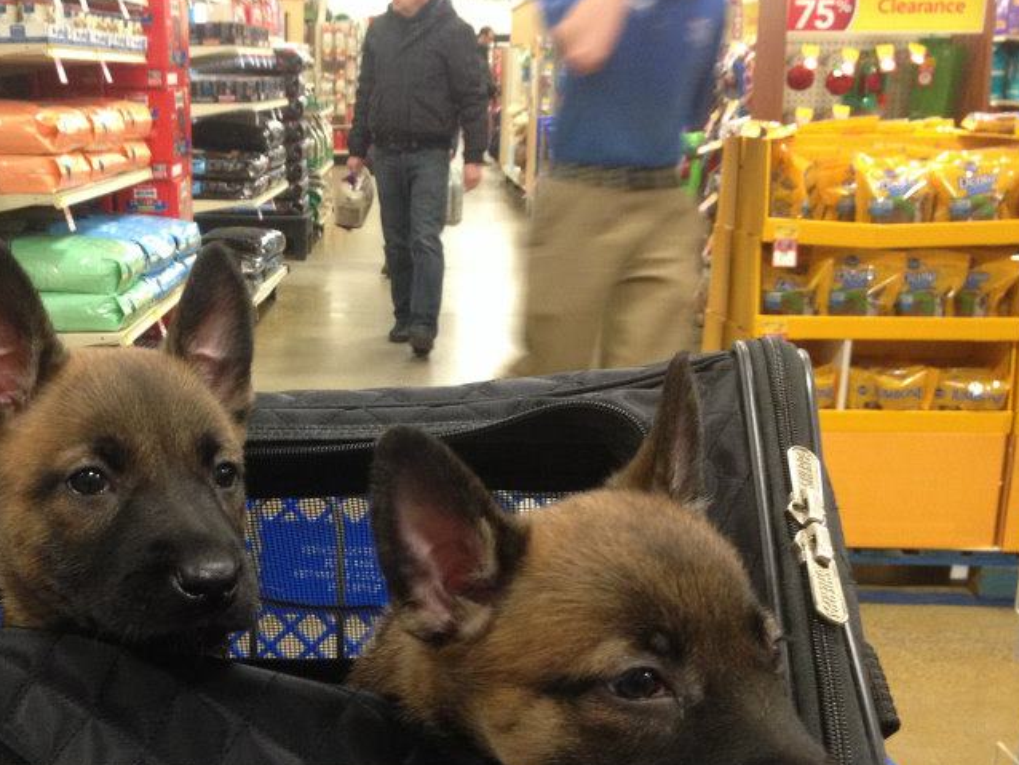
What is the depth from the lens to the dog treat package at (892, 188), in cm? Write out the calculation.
Edge pixels: (855, 188), (932, 188)
Actual span across the line of sight ≈ 22.8 cm
Apparent span = 932 - 855 = 77 px
Focal length ≈ 1200 px
Depth = focal length * actual span / apparent span = 1200 * 22.8 / 77 = 355.3 cm
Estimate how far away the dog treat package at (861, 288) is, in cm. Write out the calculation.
Edge pixels: (818, 283), (903, 283)
Actual span across the line of sight ≈ 25.9 cm
Apparent span = 903 - 818 = 85 px
Depth = focal length * actual span / apparent span = 1200 * 25.9 / 85 = 365.6 cm
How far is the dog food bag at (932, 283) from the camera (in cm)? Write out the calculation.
Edge pixels: (902, 275), (968, 275)
Actual span across the line of sight ≈ 20.1 cm
Apparent span = 968 - 902 = 66 px
Depth = focal length * actual span / apparent span = 1200 * 20.1 / 66 = 365.5 cm
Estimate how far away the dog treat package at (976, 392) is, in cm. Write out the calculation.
Edge pixels: (934, 389), (1010, 390)
Actual span across the line of sight ≈ 24.0 cm
Apparent span = sqrt((1010 - 934)^2 + (390 - 389)^2) = 76 px
Depth = focal length * actual span / apparent span = 1200 * 24.0 / 76 = 378.9 cm
